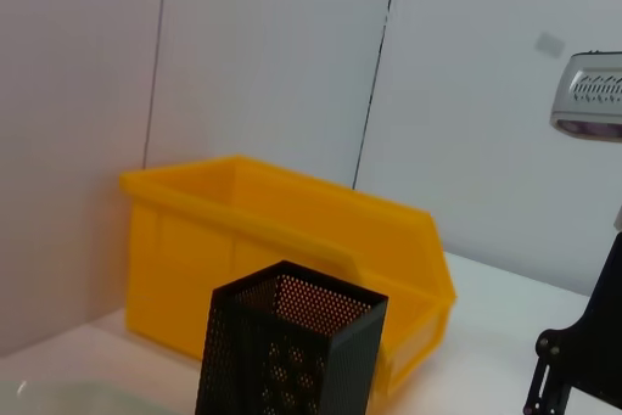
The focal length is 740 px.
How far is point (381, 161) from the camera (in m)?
0.929
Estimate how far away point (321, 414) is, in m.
0.372
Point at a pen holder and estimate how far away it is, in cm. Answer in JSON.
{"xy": [290, 376], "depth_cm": 36.8}
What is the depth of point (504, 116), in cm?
86.6
